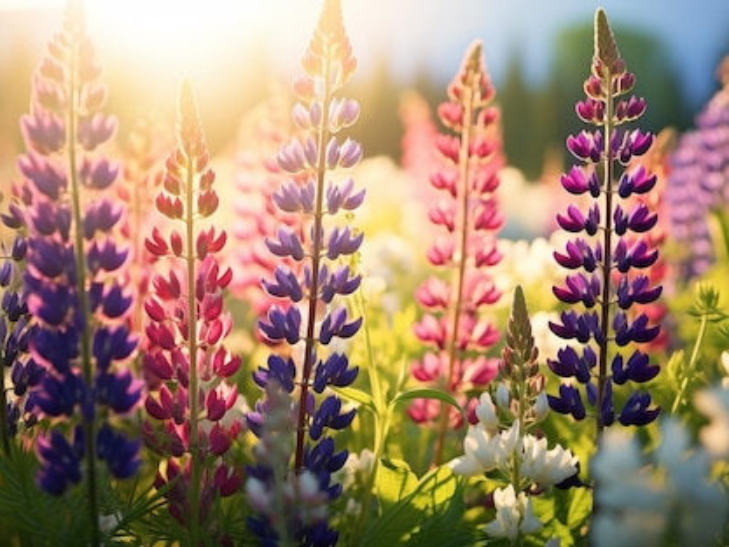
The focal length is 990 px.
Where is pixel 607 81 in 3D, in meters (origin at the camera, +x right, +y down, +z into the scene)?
(0.54, -0.43, 2.21)

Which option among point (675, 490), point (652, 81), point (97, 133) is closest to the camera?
point (675, 490)

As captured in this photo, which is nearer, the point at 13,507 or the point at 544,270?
the point at 13,507

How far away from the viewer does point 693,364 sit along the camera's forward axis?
7.77 ft

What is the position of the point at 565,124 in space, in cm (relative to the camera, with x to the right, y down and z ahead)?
(647, -478, 3171)

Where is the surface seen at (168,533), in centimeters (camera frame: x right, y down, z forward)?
(-42, 56, 213)

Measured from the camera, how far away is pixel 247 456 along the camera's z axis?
2.78 meters

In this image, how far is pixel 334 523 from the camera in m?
2.46

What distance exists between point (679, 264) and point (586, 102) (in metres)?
3.72

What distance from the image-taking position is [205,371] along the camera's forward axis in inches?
84.8

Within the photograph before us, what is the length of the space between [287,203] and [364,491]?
0.74 metres

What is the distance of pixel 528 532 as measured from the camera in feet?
6.79

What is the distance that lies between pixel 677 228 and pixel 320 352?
129 inches

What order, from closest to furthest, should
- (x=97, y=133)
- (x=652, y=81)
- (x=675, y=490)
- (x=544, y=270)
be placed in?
(x=675, y=490), (x=97, y=133), (x=544, y=270), (x=652, y=81)

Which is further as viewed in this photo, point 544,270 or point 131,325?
point 544,270

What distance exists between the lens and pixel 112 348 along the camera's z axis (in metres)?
1.72

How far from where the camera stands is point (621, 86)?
2.22 meters

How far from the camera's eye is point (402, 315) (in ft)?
11.0

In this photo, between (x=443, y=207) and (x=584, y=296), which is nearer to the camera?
(x=584, y=296)

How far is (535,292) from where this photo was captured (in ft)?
12.6

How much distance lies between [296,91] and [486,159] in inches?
34.0

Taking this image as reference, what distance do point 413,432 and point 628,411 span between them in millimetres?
1135

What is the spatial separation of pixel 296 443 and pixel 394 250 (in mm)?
2386
